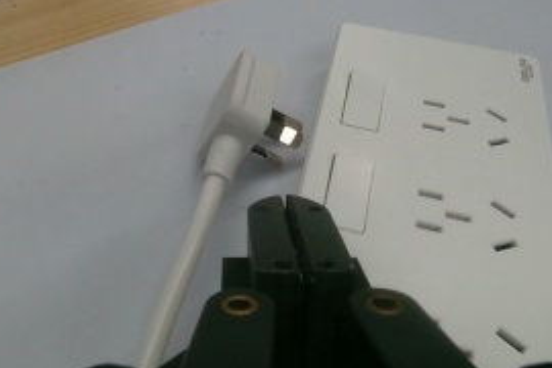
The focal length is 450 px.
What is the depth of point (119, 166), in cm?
18.2
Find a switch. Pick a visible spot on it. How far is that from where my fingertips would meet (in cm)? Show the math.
Where the fingertips would meet: at (275, 238), depth ≈ 11.4 cm
Switch: at (350, 191), depth ≈ 14.6 cm
Ahead = object depth - fingertip depth = 14.6 - 11.4 = 3.2 cm
Right of the fingertips ≈ 2.7 cm
Down from the fingertips ≈ -1.3 cm
Straight-line distance = √(ahead² + right² + down²) = √(3.2² + 2.7² + (-1.3)²) = 4.4 cm
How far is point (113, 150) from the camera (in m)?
0.186
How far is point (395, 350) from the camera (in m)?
0.061
